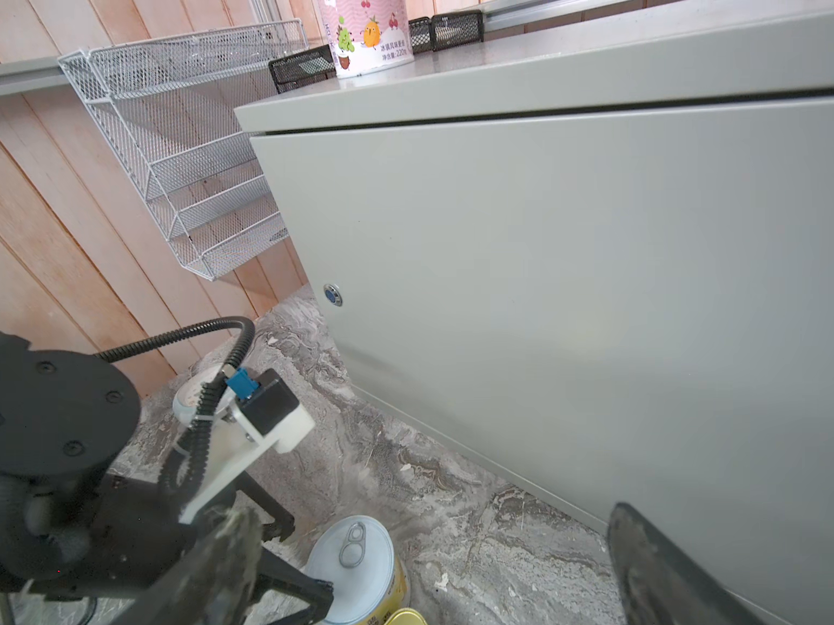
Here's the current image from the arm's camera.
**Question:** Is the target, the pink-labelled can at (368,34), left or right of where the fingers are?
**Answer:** It's left for the pink-labelled can at (368,34).

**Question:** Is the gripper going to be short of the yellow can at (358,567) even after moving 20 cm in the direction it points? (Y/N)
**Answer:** N

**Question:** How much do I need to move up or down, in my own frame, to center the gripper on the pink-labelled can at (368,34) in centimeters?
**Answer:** About 14.7 cm up.

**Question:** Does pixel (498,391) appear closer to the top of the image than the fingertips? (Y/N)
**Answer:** Y.

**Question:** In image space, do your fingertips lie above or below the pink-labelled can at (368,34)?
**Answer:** In the image, the fingertips are below the pink-labelled can at (368,34).

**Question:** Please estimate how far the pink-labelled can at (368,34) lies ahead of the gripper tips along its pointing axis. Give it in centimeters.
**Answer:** The pink-labelled can at (368,34): 30.3 cm.

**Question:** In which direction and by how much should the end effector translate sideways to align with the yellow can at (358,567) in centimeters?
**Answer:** From here, 5.4 cm left.

